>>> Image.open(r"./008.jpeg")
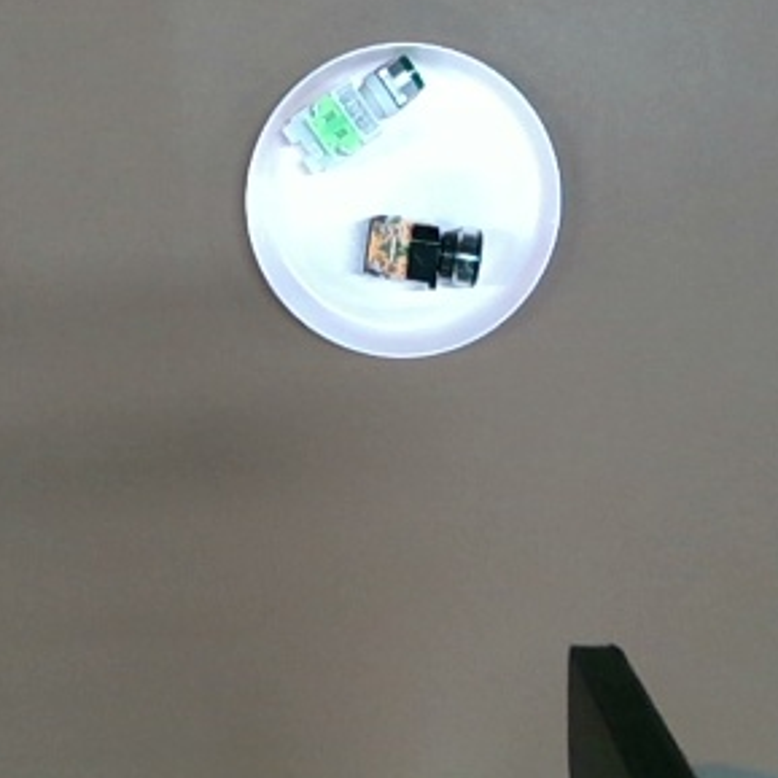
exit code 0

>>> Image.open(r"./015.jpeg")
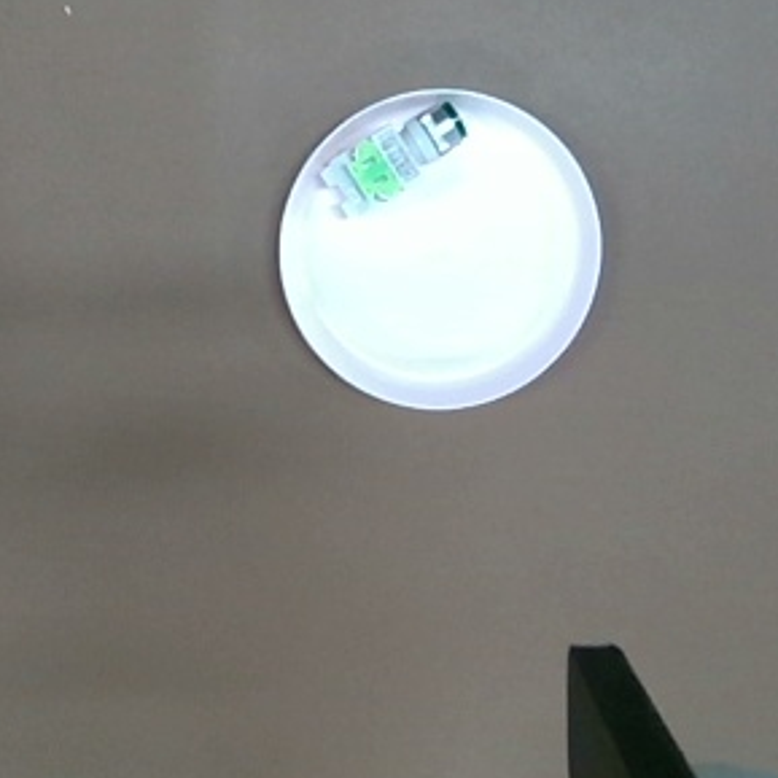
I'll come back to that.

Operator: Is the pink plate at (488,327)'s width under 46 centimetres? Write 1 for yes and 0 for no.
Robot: 1
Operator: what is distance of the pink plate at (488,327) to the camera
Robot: 61.6 centimetres.
